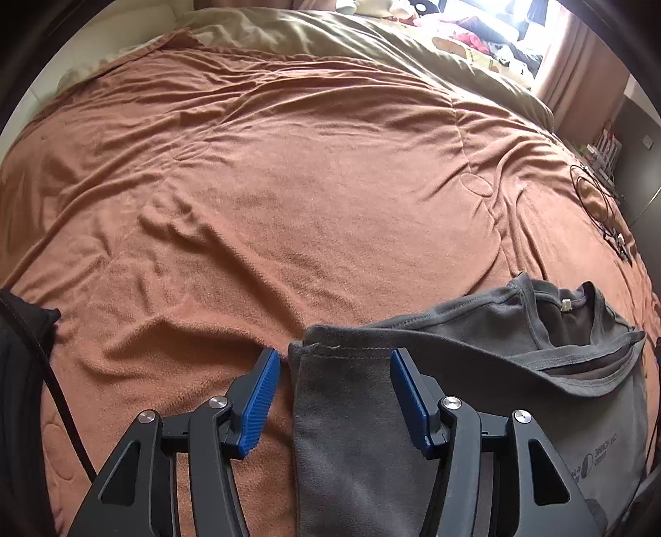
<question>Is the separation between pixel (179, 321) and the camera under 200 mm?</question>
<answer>Yes.</answer>
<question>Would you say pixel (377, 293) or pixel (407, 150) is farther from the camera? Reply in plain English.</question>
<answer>As for pixel (377, 293) and pixel (407, 150), the farther away is pixel (407, 150).</answer>
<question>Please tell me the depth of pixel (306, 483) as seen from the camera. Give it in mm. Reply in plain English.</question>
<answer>Along the camera's viewing axis, pixel (306, 483) is 101 mm out.</answer>
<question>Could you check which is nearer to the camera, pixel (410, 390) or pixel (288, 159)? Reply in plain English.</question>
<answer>Checking pixel (410, 390) against pixel (288, 159), the one with less depth is pixel (410, 390).</answer>
